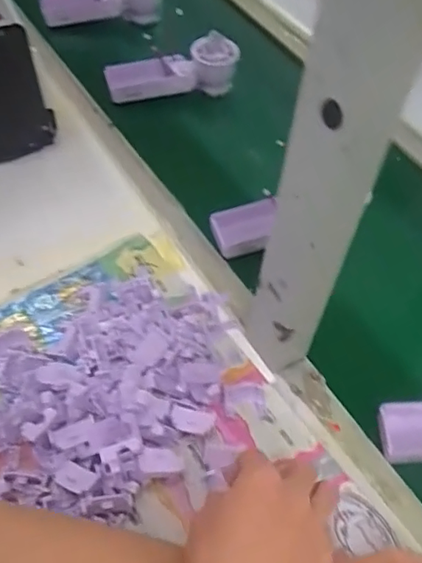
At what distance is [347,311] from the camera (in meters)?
0.739

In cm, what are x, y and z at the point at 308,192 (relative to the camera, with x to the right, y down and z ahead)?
(5.9, -5.3, 33.3)

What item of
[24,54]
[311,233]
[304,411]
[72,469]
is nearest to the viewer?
[311,233]

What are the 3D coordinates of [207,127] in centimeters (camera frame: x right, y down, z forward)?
(-0.5, -21.7, 78.7)

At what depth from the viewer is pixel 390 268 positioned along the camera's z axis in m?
0.707

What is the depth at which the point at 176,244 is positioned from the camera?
0.574 metres

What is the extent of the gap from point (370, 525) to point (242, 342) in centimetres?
18.1

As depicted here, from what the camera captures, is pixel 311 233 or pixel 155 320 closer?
pixel 311 233

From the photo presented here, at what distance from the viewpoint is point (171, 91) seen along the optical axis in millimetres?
738

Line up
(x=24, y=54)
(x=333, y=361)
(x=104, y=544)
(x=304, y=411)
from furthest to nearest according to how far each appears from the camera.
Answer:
(x=333, y=361) > (x=24, y=54) > (x=304, y=411) > (x=104, y=544)

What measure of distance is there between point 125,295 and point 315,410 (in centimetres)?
19.8

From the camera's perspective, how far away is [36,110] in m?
0.619

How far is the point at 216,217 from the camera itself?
0.589 m

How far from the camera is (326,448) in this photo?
17.58 inches

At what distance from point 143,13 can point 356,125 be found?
0.701 metres

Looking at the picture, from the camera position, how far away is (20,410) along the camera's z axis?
0.428 meters

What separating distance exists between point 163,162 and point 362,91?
0.589 metres

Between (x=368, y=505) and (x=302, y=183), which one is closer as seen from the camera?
(x=302, y=183)

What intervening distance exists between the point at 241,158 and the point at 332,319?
274mm

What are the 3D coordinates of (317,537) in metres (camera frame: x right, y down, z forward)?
(0.064, 0.154, 0.324)

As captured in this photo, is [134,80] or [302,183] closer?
[302,183]

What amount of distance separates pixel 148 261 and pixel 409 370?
15.97 inches

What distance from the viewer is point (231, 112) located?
0.767 metres
